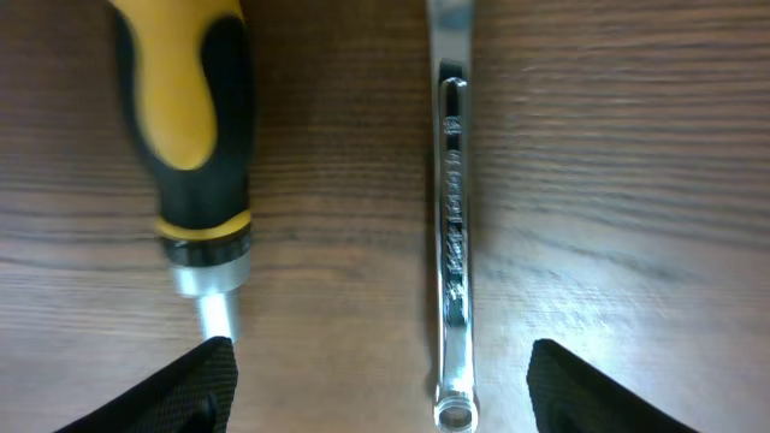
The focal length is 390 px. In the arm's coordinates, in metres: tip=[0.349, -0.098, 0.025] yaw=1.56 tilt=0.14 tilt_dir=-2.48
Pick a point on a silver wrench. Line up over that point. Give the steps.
Silver wrench: pixel (458, 374)
Spot straight below the gripper: (390, 290)
Gap right in the picture ≈ 0.022 m
Gap up in the picture ≈ -0.028 m
Picture right, in the arm's axes = (cos(yaw), sin(yaw)) = (cos(1.56), sin(1.56)) = (0.011, 1.000)
Picture up, in the arm's axes = (-sin(yaw), cos(yaw)) = (-1.000, 0.011)
Move = gap right × picture right + gap up × picture up = 0.022 × (0.011, 1.000) + (-0.028) × (-1.000, 0.011) = (0.028, 0.022) m
Target = tip + move = (0.349, -0.098) + (0.028, 0.022) = (0.377, -0.076) m
Length of the move = √(0.028² + 0.022²) = 0.036 m
Lined up before moving (within 0.02 m)? 0.036 ≥ 0.02, so no
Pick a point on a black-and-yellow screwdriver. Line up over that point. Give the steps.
Black-and-yellow screwdriver: pixel (185, 83)
Spot straight below the gripper: (390, 290)
Gap right in the picture ≈ -0.043 m
Gap up in the picture ≈ 0.063 m
Picture right, in the arm's axes = (cos(yaw), sin(yaw)) = (cos(1.56), sin(1.56)) = (0.011, 1.000)
Picture up, in the arm's axes = (-sin(yaw), cos(yaw)) = (-1.000, 0.011)
Move = gap right × picture right + gap up × picture up = -0.043 × (0.011, 1.000) + 0.063 × (-1.000, 0.011) = (-0.063, -0.042) m
Target = tip + move = (0.349, -0.098) + (-0.063, -0.042) = (0.286, -0.140) m
Length of the move = √((-0.063)² + (-0.042)²) = 0.076 m
Lined up before moving (within 0.02 m)? 0.076 ≥ 0.02, so no
